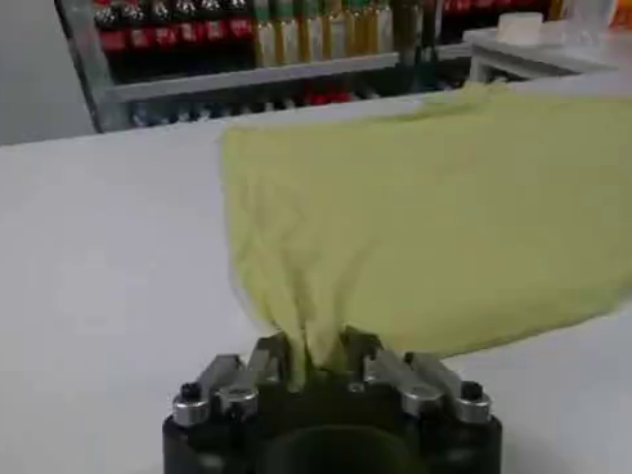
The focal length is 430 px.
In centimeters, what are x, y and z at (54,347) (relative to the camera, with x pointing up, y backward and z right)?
(-6.4, -23.5, -15.1)

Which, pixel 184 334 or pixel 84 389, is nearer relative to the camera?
pixel 84 389

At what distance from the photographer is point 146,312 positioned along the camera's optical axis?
0.841ft

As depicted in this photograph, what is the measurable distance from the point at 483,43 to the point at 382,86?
1.138ft

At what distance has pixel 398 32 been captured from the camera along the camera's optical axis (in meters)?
1.308

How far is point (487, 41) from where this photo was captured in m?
1.143

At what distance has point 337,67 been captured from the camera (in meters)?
1.337

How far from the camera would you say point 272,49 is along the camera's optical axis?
1259mm

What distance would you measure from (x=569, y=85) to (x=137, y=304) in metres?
0.617

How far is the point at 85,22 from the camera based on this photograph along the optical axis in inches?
44.03

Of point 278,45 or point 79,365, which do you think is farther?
point 278,45

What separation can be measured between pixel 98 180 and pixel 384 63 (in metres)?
1.143

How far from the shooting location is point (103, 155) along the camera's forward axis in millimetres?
481

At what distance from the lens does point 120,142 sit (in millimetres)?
510

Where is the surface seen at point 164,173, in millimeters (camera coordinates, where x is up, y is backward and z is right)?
(65, -426, -155)

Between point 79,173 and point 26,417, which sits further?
point 79,173

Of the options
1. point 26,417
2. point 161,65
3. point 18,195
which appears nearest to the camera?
point 26,417

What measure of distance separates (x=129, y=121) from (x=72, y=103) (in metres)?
0.635

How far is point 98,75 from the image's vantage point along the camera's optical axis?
1.163 metres

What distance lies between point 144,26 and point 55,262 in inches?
42.95

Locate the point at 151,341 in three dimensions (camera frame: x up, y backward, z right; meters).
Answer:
(-0.060, -0.236, -0.094)

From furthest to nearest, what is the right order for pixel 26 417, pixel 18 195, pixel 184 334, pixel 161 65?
1. pixel 161 65
2. pixel 18 195
3. pixel 184 334
4. pixel 26 417

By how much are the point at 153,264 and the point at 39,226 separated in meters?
0.139
